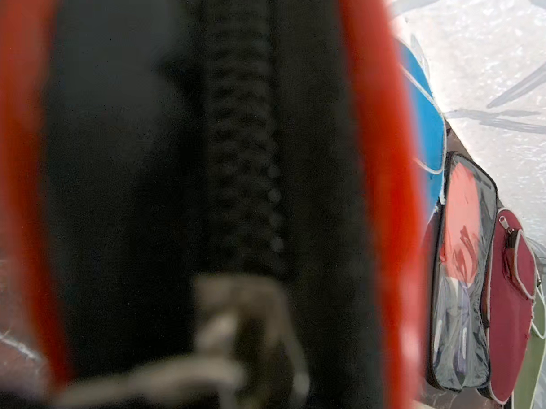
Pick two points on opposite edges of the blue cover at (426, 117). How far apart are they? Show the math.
Physical span: about 15.7 cm
Opposite edges: (417, 58), (439, 199)
Span in pixels = sqrt((439 - 417)^2 + (199 - 58)^2) = 143 px
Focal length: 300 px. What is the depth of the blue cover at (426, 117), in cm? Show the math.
Distance = focal length * physical span / span in pixels = 300 * 15.7 / 143 = 32.9 cm
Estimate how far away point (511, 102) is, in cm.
43.2
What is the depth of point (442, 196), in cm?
36.4
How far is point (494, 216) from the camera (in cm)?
46.7
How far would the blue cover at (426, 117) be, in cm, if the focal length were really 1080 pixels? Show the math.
Distance = focal length * physical span / span in pixels = 1080 * 15.7 / 143 = 118.6 cm
